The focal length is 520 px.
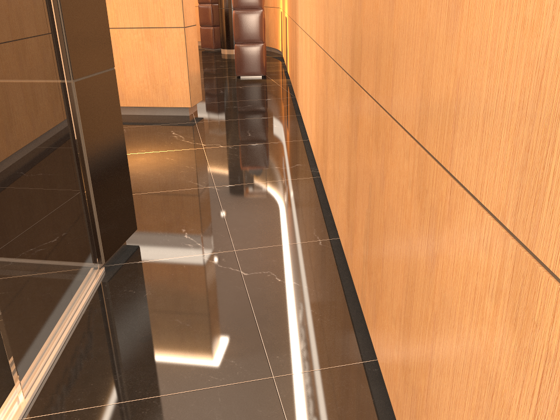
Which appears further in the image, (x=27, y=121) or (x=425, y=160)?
(x=27, y=121)

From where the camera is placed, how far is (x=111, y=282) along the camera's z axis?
2.47m

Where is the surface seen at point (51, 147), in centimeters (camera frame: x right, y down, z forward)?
(-89, -24, 201)

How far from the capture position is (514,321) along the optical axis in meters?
0.76

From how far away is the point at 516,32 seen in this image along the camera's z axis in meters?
0.72

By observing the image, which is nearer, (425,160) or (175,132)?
(425,160)

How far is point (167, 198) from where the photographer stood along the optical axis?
3.45 meters

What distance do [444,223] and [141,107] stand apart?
17.0 ft

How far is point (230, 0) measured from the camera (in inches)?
425

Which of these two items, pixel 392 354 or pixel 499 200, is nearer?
pixel 499 200

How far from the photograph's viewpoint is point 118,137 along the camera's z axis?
2607 millimetres

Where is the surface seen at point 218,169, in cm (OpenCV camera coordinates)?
(-48, -31, 399)

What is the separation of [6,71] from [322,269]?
1582 millimetres

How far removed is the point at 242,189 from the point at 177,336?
5.40ft

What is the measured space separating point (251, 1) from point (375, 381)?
6948 mm

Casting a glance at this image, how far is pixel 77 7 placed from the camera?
2185 millimetres

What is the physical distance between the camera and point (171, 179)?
3.81 meters

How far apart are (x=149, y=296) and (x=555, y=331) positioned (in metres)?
1.95

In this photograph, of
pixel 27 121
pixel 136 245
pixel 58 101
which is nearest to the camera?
pixel 27 121

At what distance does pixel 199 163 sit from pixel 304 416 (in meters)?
2.77

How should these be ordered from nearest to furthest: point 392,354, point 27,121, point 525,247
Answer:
point 525,247 < point 392,354 < point 27,121

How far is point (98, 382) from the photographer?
72.3 inches

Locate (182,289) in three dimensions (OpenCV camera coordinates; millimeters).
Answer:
(-450, 369, 2397)
